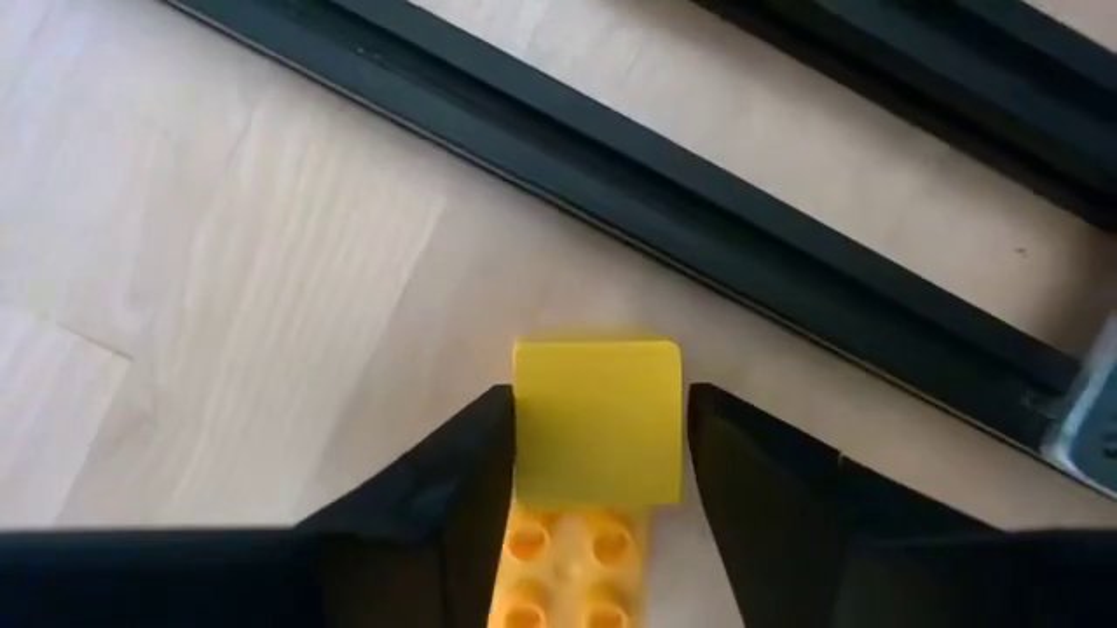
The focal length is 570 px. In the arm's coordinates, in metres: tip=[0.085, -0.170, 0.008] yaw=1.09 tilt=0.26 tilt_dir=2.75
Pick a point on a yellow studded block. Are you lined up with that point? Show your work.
Yellow studded block: at (576, 550)
Where the gripper would land: (615, 411)
Offset right in the image: about -0.008 m
Offset up in the image: about -0.027 m
Image right, in the arm's axes = (cos(yaw), sin(yaw)) = (cos(1.09), sin(1.09)) = (0.462, 0.887)
Image up, in the arm's axes = (-sin(yaw), cos(yaw)) = (-0.887, 0.462)
Move = offset right * image right + offset up * image up = -0.008 * (0.462, 0.887) + (-0.027) * (-0.887, 0.462) = (0.020, -0.020) m
Goal = tip + move = (0.085, -0.170) + (0.020, -0.020) = (0.105, -0.190) m
Length of the move = sqrt(0.020^2 + (-0.020)^2) = 0.028 m
Lined up (within 0.02 m)? 0.028 >= 0.02, so no
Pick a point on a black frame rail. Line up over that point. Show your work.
Black frame rail: at (370, 46)
Where the gripper would land: (615, 411)
Offset right in the image: about -0.050 m
Offset up in the image: about 0.071 m
Image right, in the arm's axes = (cos(yaw), sin(yaw)) = (cos(1.09), sin(1.09)) = (0.462, 0.887)
Image up, in the arm's axes = (-sin(yaw), cos(yaw)) = (-0.887, 0.462)
Move = offset right * image right + offset up * image up = -0.050 * (0.462, 0.887) + 0.071 * (-0.887, 0.462) = (-0.086, -0.012) m
Goal = tip + move = (0.085, -0.170) + (-0.086, -0.012) = (-0.001, -0.182) m
Length of the move = sqrt((-0.086)^2 + (-0.012)^2) = 0.087 m
Already lined up (within 0.02 m)? 0.087 >= 0.02, so no
